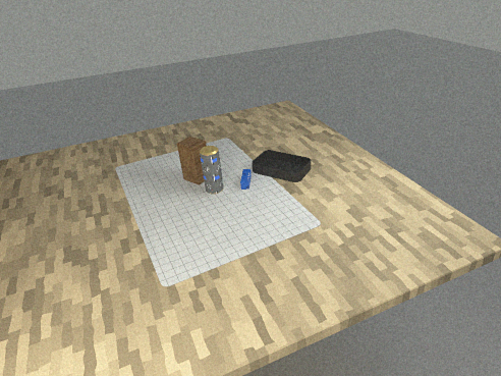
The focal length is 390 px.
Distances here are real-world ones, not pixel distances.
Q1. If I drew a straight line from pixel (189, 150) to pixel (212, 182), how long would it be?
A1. About 11.6 cm.

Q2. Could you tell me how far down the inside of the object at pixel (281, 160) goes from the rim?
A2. About 2.9 cm.

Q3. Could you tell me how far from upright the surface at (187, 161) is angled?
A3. About 0°.

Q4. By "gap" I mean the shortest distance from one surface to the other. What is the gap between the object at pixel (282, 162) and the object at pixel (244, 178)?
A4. About 2.0 cm.

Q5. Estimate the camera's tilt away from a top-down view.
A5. About 58°.

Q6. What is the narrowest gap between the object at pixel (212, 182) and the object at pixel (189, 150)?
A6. About 3.2 cm.

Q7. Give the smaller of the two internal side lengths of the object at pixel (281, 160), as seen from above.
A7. About 10.0 cm.

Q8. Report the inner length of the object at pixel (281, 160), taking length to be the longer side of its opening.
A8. About 16.1 cm.

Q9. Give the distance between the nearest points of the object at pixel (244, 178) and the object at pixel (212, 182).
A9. About 5.2 cm.

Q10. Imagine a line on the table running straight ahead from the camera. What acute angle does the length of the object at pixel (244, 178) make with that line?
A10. About 8°.

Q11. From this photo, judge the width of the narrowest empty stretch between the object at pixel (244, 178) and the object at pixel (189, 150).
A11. About 10.1 cm.

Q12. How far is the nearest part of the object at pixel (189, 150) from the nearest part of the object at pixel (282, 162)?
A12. About 13.0 cm.

